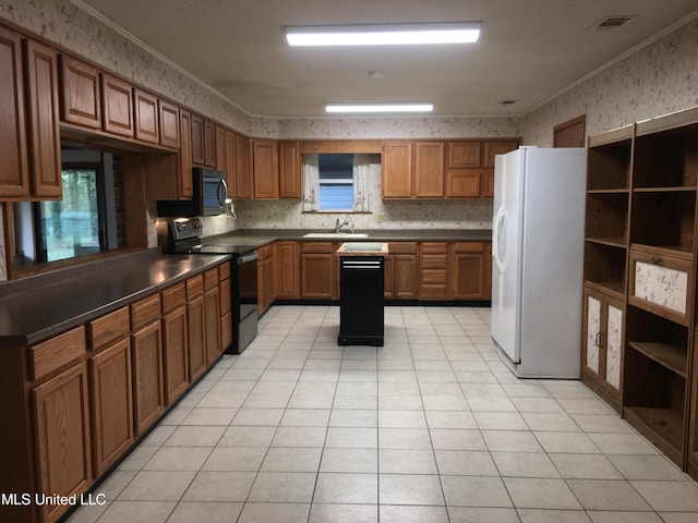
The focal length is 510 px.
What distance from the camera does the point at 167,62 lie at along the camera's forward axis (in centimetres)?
417

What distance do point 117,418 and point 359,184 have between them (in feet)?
17.5

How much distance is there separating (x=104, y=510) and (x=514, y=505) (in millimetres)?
1852

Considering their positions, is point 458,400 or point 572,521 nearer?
point 572,521

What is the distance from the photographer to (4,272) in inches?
101

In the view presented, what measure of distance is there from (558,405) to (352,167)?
15.6 ft

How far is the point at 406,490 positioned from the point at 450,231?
5189mm

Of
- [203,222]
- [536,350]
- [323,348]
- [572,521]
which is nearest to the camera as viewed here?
[572,521]

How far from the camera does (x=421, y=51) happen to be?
155 inches

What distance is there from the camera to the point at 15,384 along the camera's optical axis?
184cm

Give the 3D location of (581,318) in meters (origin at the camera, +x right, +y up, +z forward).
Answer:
(1.80, -0.44, 3.91)

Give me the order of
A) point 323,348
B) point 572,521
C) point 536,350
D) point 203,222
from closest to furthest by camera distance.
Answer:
point 572,521 → point 536,350 → point 323,348 → point 203,222

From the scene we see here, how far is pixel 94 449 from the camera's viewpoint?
230 centimetres

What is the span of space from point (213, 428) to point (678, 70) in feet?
12.5

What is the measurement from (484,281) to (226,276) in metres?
3.63

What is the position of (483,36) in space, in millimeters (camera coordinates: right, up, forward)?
(953, 1593, 3574)

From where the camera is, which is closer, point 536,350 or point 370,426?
point 370,426

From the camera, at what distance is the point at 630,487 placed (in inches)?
96.3

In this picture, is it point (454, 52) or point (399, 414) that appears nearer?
point (399, 414)

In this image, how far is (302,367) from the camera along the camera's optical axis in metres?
4.24

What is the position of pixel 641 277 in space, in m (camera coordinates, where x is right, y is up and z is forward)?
(1.76, -0.10, 3.04)

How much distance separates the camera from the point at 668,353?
2977 millimetres

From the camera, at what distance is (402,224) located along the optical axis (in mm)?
7344
